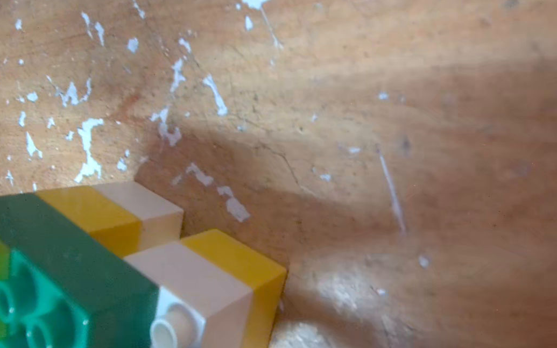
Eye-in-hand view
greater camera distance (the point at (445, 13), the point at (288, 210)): The point at (288, 210)
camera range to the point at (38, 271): 8.6 centimetres
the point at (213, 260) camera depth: 11.0 centimetres
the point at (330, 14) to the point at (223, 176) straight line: 5.9 centimetres
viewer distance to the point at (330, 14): 10.3 centimetres
